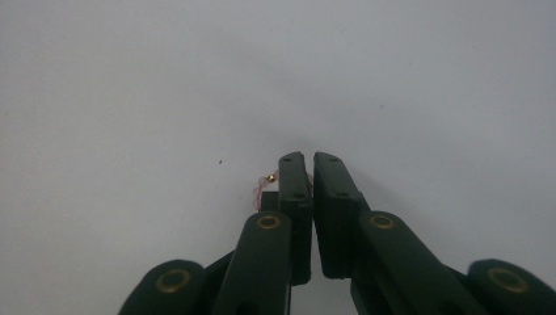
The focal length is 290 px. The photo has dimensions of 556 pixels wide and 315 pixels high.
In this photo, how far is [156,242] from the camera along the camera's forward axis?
0.411 ft

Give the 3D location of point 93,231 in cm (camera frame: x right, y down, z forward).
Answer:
(-8.1, 3.3, 12.5)

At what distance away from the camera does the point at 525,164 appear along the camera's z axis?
0.146m

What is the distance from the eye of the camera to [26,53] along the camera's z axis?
144 mm

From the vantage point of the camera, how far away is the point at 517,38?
0.540 ft

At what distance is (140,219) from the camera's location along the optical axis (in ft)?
0.418

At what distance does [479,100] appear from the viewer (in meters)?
0.153

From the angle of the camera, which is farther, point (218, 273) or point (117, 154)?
point (117, 154)

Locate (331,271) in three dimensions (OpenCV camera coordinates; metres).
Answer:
(0.015, 0.031, 0.077)

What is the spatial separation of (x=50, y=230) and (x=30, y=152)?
3.8 cm

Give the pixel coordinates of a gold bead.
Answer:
[272, 179]

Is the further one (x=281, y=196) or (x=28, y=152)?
(x=28, y=152)

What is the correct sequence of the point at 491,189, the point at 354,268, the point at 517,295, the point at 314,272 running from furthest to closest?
the point at 491,189
the point at 314,272
the point at 354,268
the point at 517,295

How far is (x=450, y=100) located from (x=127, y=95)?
0.168 metres

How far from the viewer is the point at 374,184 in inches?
5.43

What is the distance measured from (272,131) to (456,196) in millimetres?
96

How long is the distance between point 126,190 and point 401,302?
0.122 m

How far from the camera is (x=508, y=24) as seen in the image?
0.548ft
